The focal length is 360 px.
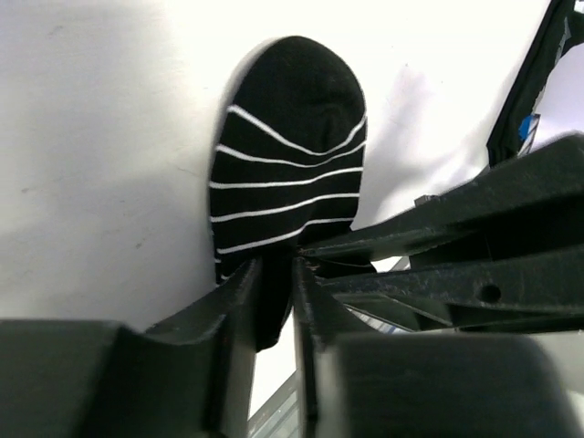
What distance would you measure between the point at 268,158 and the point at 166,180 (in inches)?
1.52

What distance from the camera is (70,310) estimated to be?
0.338 feet

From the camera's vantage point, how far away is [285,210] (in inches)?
5.85

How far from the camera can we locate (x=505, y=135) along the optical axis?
38.6cm

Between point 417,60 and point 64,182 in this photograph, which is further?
point 417,60

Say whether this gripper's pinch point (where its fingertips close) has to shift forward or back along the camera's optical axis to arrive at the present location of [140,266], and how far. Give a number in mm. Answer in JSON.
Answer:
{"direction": "back", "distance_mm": 34}

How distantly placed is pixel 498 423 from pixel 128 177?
102 mm

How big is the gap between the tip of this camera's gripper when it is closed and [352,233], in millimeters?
38

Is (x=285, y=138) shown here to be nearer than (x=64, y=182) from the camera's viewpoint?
No

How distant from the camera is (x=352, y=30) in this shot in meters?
0.156

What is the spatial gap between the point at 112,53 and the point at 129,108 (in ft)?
0.045

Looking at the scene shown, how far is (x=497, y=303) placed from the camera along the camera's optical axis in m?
0.131

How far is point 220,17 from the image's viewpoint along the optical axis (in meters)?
0.107

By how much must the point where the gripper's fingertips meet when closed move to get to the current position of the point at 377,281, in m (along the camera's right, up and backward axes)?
(0.042, -0.008, -0.001)

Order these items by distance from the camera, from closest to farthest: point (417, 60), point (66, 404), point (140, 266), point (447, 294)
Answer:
point (66, 404)
point (140, 266)
point (447, 294)
point (417, 60)

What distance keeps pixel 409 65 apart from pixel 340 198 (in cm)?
9.3

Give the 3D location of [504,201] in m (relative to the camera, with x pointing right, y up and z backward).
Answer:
(0.083, 0.008, -0.137)

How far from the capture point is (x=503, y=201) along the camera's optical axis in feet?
0.452

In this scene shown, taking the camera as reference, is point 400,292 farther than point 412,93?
No

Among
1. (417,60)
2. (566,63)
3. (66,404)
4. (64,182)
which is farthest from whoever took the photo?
(566,63)

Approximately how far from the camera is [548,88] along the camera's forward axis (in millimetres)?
563

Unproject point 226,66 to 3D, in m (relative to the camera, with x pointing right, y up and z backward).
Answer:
(-0.021, 0.050, -0.114)

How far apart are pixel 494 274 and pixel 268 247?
0.288ft

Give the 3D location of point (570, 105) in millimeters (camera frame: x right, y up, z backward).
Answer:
(441, 182, -556)

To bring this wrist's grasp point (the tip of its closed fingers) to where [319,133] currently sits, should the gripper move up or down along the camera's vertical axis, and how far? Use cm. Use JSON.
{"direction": "up", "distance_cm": 5.4}

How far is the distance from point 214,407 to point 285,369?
0.520 feet

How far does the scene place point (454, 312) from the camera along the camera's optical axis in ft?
0.544
